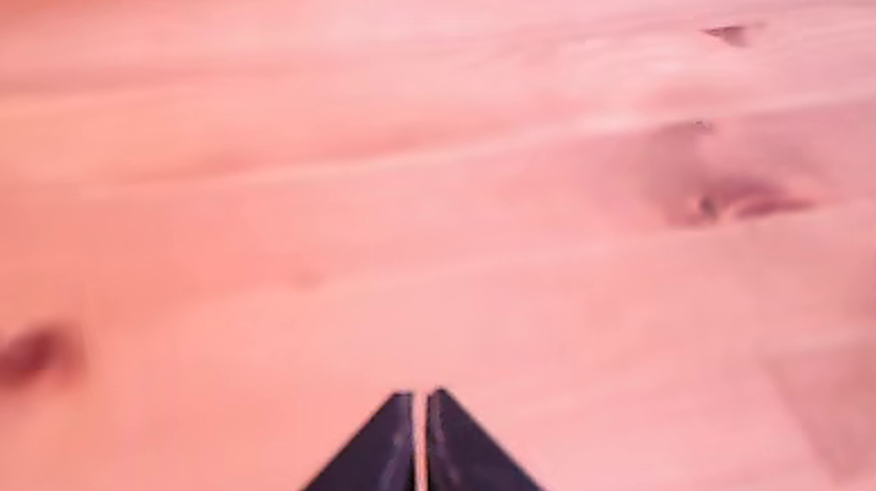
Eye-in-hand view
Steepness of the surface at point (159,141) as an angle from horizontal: 0 degrees
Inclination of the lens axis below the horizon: 53 degrees
